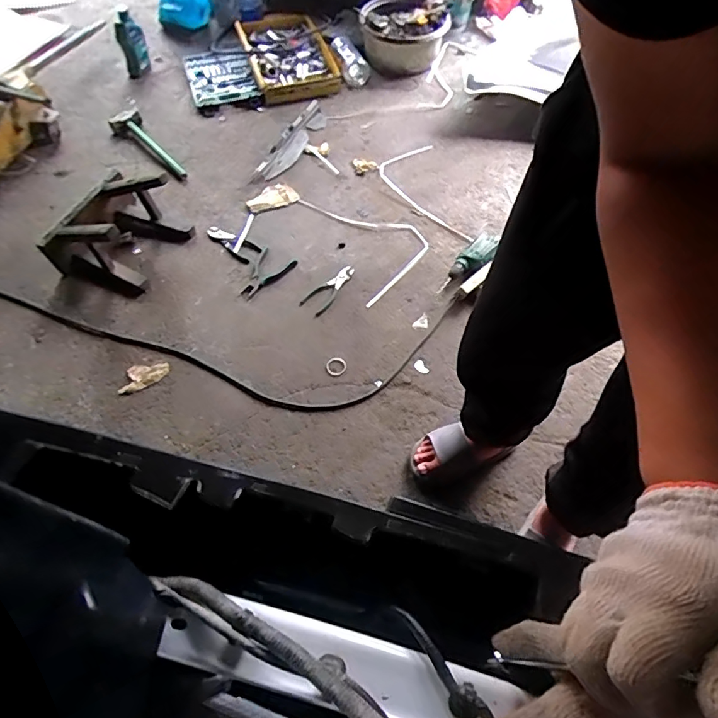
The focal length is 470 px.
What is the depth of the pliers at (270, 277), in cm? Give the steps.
Edge pixels: (246, 299), (295, 259)
Real span parallel to the image plane ~ 19.5 cm
Apparent span = sqrt((295 - 246)**2 + (299 - 259)**2) = 63 px
Distance from the camera = focal length * real span / apparent span = 470 * 19.5 / 63 = 145.5 cm
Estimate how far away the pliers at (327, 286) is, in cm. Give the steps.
Edge pixels: (299, 305), (353, 268)
Real span parallel to the image plane ~ 19.2 cm
Apparent span = sqrt((353 - 299)**2 + (305 - 268)**2) = 65 px
Distance from the camera = focal length * real span / apparent span = 470 * 19.2 / 65 = 138.8 cm
